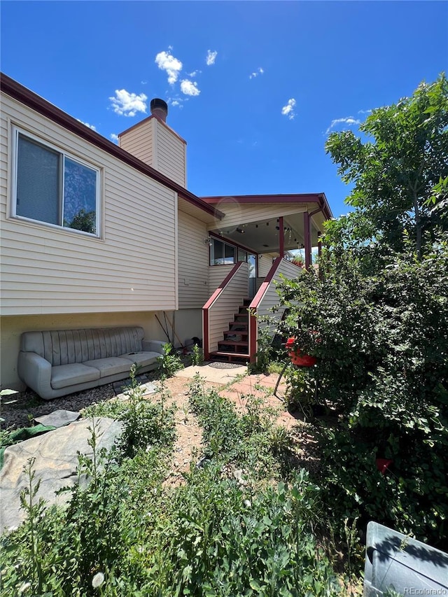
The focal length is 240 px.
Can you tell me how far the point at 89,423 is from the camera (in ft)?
9.95

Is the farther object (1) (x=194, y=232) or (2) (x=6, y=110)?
(1) (x=194, y=232)

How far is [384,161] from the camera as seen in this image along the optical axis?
152 inches

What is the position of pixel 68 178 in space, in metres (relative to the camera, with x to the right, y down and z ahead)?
(-2.88, -2.21, 4.38)

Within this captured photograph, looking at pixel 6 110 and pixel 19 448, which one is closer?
pixel 19 448

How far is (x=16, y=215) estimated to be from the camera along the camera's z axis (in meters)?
3.67

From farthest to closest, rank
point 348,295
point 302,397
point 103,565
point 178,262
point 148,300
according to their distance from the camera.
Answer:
point 178,262 > point 148,300 > point 302,397 > point 348,295 > point 103,565

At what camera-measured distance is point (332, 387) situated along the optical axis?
2336 millimetres

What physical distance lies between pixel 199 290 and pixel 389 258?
269 inches

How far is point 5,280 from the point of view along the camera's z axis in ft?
11.8

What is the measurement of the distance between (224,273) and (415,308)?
739 centimetres

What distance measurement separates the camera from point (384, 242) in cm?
385

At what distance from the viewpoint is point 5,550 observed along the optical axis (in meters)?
1.14

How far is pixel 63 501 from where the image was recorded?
1853mm

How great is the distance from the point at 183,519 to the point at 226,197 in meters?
7.95

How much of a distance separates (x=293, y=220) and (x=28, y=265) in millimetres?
7598

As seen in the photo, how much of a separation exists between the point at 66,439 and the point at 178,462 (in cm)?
128

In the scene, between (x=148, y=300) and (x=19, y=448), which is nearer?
(x=19, y=448)

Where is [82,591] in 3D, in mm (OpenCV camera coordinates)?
(-699, 1449, 1174)

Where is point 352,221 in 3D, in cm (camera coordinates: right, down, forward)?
(239, -143, 441)

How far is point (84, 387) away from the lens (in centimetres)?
432

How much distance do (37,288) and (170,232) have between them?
12.4ft

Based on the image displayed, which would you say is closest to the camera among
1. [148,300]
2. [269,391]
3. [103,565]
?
[103,565]
